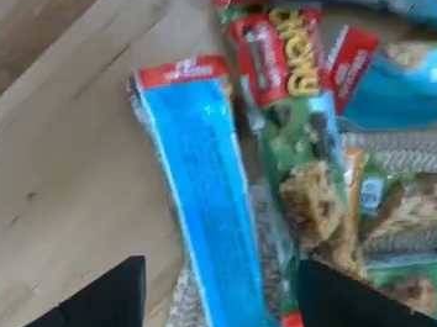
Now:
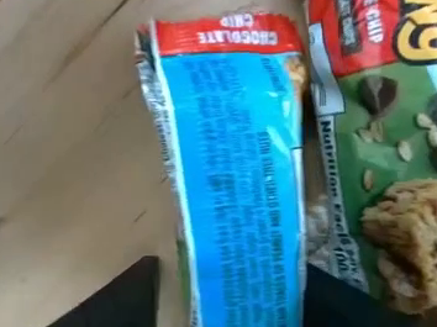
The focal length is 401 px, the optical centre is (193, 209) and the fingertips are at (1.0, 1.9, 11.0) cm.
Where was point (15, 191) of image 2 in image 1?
[42, 175]
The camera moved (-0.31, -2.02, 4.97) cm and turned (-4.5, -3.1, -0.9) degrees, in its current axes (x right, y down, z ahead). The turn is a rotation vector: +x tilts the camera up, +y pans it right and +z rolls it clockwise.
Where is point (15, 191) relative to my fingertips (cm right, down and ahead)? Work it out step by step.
Same point in image 1: (42, 175)
Lens distortion: small
With the camera's turn undone = (42, 175) rotated by (4.5, 3.1, 0.9) degrees = (66, 142)
Parallax in x = 66 - 15 = 51 px
Pixels from centre = 66 - 193 = -127 px
Depth = (focal length × move right - pixels from centre × move ahead) / parallax = (401 × (-0.31) - (-127) × 4.97) / 51 = (-124.31 - (-631.19)) / 51 = 506.88 / 51 = 9.9 cm
Right of the camera = (x - centre x) × depth / focal length = (15 - 193) × 9.9 / 401 = -4.4 cm
Down from the camera = (y - centre y) × depth / focal length = (191 - 209) × 9.9 / 401 = -0.4 cm
From the fingertips = (right, down, depth) - fingertips = (-4.4, -0.4, 9.9) - (1.0, 1.9, 11.0) = (-5.4, -2.3, -1.1) cm
Is that point where the fingertips would close? no
